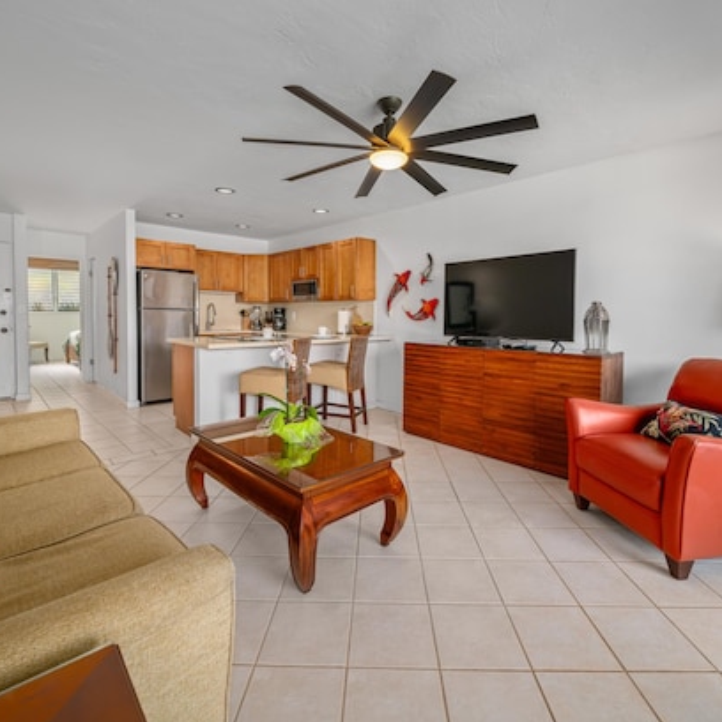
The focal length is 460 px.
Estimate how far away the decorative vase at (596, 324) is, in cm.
334.2
